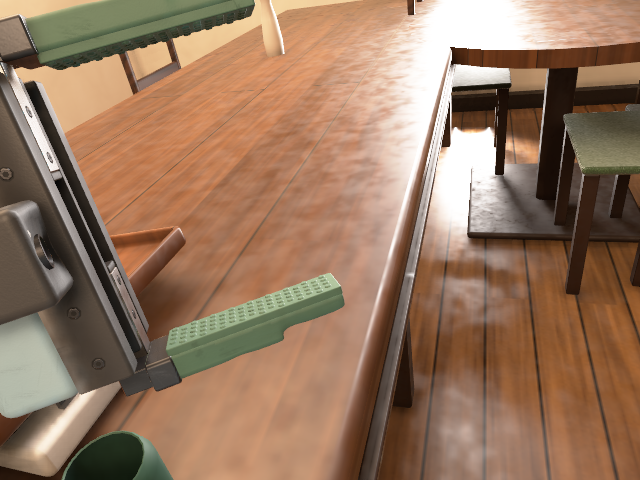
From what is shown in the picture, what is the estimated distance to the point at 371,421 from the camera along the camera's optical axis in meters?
0.471

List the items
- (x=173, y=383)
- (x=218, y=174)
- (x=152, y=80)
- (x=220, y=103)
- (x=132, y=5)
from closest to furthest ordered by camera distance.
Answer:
(x=132, y=5) < (x=173, y=383) < (x=218, y=174) < (x=220, y=103) < (x=152, y=80)

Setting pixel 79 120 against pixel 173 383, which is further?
pixel 79 120

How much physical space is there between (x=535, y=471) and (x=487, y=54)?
109.9 cm

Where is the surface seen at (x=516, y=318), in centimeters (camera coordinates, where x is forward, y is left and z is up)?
(152.7, -62.1, -24.8)

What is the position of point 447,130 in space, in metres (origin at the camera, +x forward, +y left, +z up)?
(2.629, -0.694, 0.596)

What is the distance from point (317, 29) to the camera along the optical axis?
207.2cm

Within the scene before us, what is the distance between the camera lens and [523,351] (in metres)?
1.413

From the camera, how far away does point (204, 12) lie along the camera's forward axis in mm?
166

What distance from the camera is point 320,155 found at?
0.914 m

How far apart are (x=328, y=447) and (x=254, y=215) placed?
0.427 meters

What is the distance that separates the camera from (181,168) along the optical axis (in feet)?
3.169

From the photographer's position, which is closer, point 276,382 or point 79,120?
point 276,382

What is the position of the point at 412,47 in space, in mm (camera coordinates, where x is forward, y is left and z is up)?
(1533, -294, 611)

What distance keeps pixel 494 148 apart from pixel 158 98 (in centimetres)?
180.9

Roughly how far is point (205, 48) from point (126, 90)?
2.192ft

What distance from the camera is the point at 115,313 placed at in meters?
0.192

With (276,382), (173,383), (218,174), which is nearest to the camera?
(173,383)

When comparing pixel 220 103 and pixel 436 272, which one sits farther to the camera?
pixel 436 272

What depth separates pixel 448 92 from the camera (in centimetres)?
126.6

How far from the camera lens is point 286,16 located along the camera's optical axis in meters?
2.545

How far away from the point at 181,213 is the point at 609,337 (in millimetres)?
1277

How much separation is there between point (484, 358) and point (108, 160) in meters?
1.137
